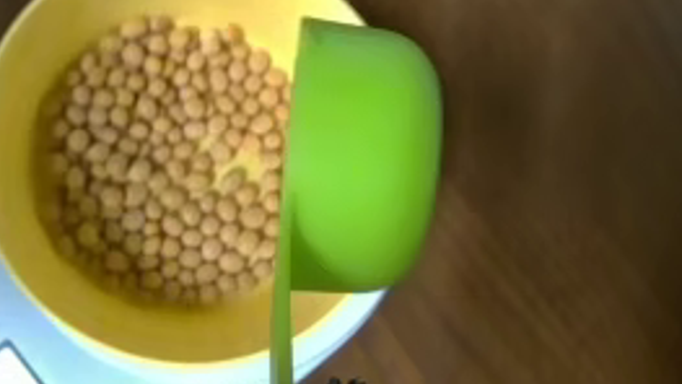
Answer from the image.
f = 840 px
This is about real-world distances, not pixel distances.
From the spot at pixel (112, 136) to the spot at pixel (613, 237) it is 0.210 m.
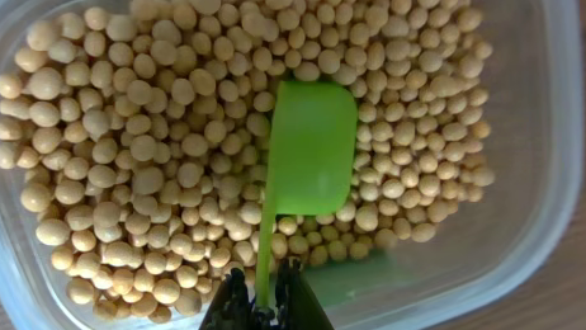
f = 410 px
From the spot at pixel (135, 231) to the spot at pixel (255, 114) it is 0.047 m.
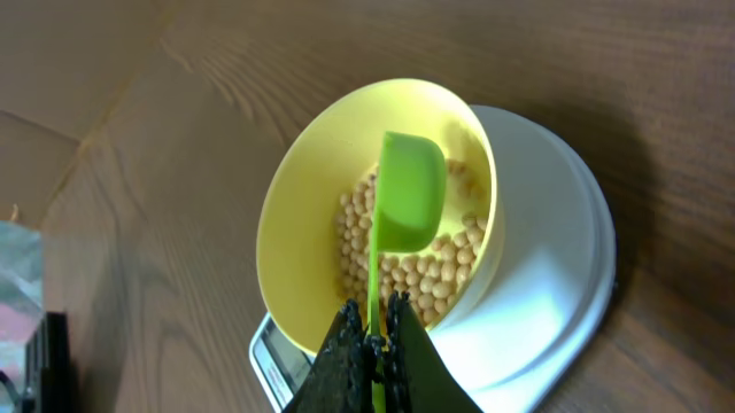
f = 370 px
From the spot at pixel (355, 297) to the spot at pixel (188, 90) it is 0.475 m.
